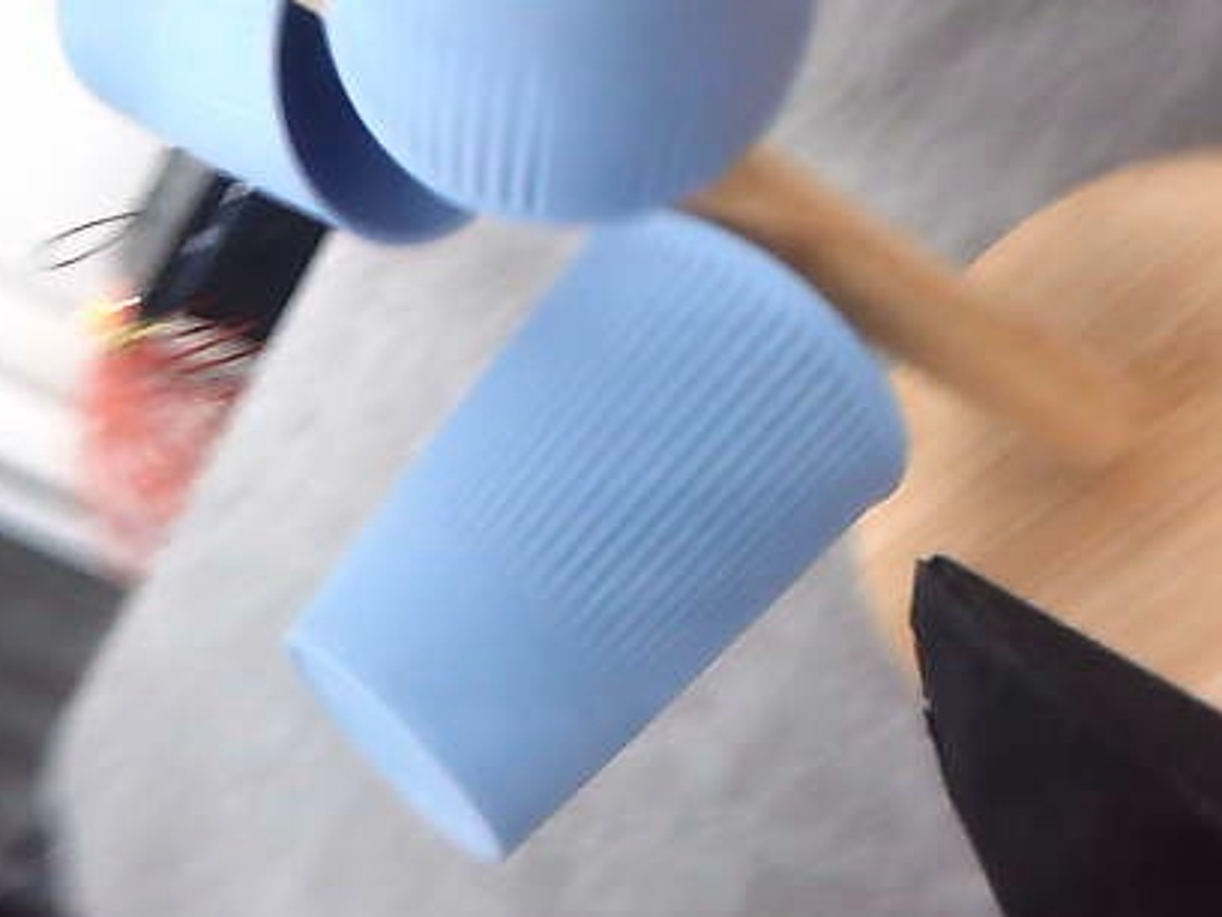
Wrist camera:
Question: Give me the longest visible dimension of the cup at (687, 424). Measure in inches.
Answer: 4.7

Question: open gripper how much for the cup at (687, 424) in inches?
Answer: 2.6

